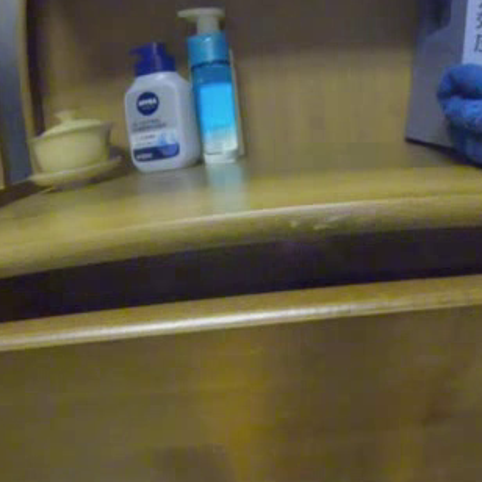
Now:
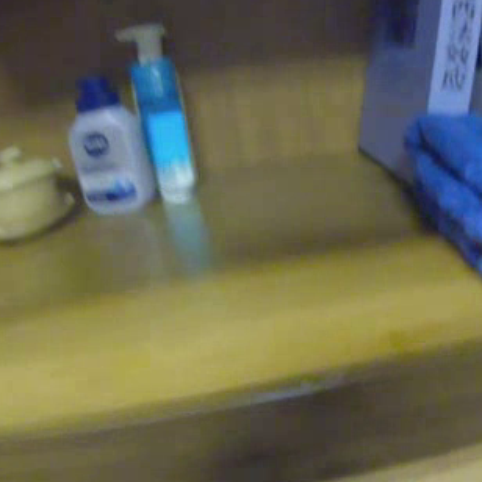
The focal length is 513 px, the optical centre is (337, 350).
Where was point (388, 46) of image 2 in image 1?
[429, 31]
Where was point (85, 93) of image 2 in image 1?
[143, 58]
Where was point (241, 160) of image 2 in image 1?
[289, 143]
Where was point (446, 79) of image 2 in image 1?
[478, 42]
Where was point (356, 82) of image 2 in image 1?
[403, 74]
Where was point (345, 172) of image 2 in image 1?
[389, 150]
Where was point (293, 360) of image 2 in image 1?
[290, 208]
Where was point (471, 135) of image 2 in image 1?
out of view
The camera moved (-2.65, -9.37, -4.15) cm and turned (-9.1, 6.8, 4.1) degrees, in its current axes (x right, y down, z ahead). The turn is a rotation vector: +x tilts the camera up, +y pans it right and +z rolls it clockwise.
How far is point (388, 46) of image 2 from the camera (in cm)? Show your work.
Match in image 1: (429, 31)
Lens distortion: too large to triangulate
Depth by eye ≈ 37.4 cm
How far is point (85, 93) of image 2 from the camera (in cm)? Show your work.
Match in image 1: (143, 58)
Lens distortion: too large to triangulate
Depth by eye ≈ 32.1 cm
